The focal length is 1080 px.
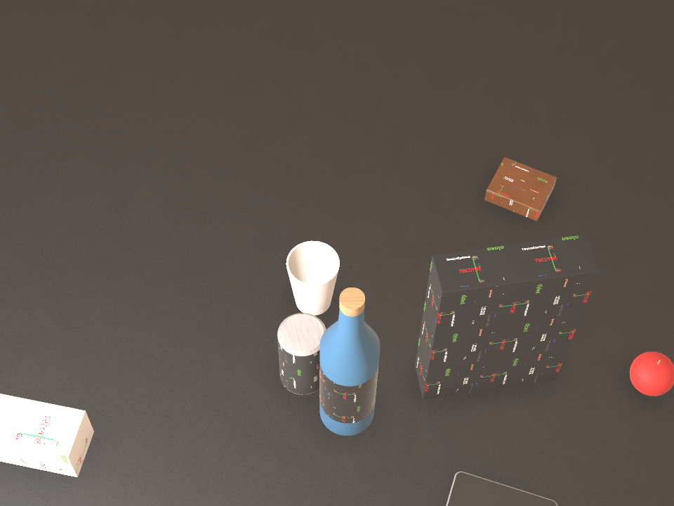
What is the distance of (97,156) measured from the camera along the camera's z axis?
1752 mm

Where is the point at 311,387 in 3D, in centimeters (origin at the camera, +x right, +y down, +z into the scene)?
(-3.6, 18.7, 150.2)

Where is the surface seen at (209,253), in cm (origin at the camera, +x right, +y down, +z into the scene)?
(-19.5, 0.1, 165.0)

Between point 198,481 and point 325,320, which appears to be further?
point 325,320

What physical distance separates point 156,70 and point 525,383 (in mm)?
831

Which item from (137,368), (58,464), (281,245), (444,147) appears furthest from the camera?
(444,147)

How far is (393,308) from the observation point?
1601 mm

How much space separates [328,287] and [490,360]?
250mm

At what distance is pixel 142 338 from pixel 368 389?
37.1 cm

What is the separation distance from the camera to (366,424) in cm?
148.1

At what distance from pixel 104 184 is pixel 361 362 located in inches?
24.14

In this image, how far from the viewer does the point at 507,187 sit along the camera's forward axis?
1.693 metres

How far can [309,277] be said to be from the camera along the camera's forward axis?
1.602 meters

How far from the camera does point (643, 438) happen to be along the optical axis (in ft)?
4.889

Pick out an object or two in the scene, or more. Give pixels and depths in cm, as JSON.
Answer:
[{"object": "bottle", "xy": [348, 368], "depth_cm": 132.8}, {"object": "box", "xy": [520, 188], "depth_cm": 169.3}]

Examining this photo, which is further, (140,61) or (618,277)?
(140,61)

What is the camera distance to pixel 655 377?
1.484m

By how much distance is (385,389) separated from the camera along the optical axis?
1526mm
